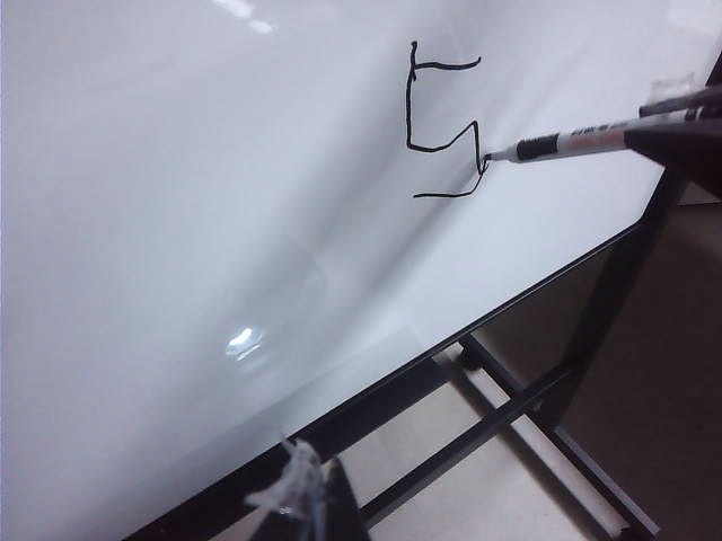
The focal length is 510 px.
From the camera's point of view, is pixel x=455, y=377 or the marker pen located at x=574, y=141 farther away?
Pixel x=455, y=377 is more distant.
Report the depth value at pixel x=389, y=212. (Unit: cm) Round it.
I'd estimate 33cm.
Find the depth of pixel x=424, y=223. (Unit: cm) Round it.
36cm from the camera.
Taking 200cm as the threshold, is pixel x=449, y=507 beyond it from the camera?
no
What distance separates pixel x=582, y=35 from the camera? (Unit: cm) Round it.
The depth is 33cm.
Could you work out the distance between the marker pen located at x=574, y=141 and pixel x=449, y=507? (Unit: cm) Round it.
93cm or so.
